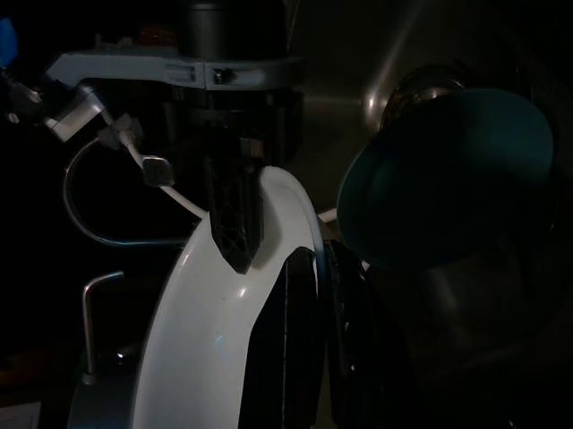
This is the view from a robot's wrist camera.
Let me know the depth of the metal bowl at pixel (x=421, y=85).
1. 46.8 cm
2. 9.9 cm
3. 21.5 cm
=> 1
I want to know how far the spot at pixel (x=479, y=251) is from the camera.
1. 38.6 cm
2. 24.6 cm
=> 1
Estimate the real-world distance between the spot at pixel (x=187, y=60) and the metal bowl at pixel (x=421, y=85).
1. 11.6 cm
2. 21.6 cm
3. 40.3 cm
4. 6.2 cm
=> 3
Please tell me the depth of the spot at pixel (x=203, y=349) as seen from the camera.
1. 39.5 cm
2. 150.2 cm
3. 20.3 cm
4. 77.0 cm
=> 3
How much farther from the viewer is the spot at pixel (x=498, y=137) than the spot at pixel (x=305, y=259)?
1. 64.0 cm
2. 44.2 cm
3. 21.1 cm
4. 30.5 cm
=> 3
